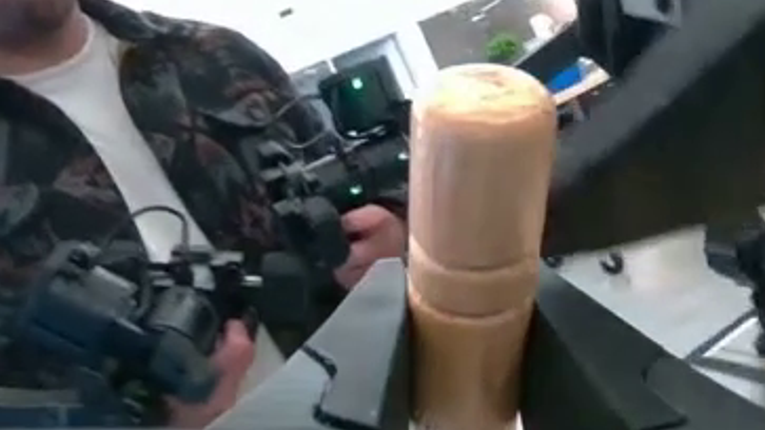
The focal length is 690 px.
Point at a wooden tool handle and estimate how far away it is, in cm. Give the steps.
Location: (473, 268)
Edges: (411, 308), (530, 318)
Size in pixels = √((530 - 411)² + (318 - 308)²) = 119 px
True size ≈ 1.5 cm
Distance = focal length × true size / size in pixels = 690 × 1.5 / 119 = 8.7 cm
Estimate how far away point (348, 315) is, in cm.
8.4
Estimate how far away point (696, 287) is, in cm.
309.0
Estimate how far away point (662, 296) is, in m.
3.170
